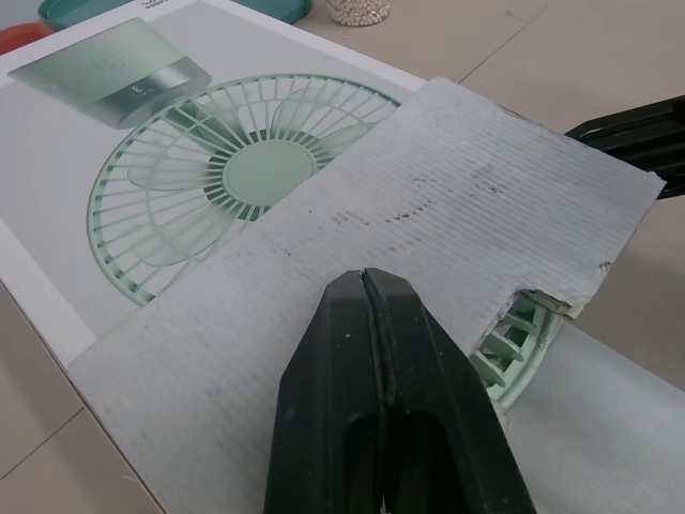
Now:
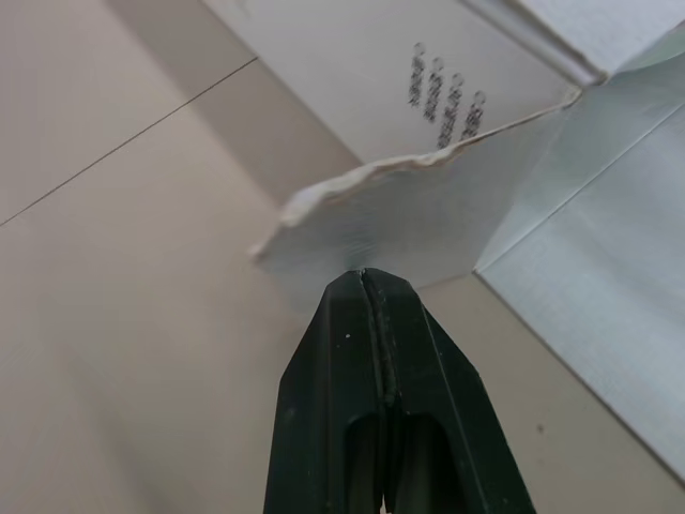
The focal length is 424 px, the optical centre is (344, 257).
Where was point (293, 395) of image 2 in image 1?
on the gripper
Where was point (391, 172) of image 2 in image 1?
moved
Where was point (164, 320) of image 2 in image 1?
out of view
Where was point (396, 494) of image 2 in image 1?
on the gripper
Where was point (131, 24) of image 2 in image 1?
out of view
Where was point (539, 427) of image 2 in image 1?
out of view
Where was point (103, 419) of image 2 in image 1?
out of view
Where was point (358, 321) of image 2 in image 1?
on the gripper
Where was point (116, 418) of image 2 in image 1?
out of view
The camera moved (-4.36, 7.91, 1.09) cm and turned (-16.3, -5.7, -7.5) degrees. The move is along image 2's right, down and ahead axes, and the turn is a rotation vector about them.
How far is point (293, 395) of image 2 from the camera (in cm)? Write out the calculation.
Same point in image 1: it moves with the camera, so can't triangulate
Depth by eye ~ 6.2 cm
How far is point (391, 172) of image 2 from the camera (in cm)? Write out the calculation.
Same point in image 1: it moved, so can't triangulate
Depth by eye ~ 6.7 cm
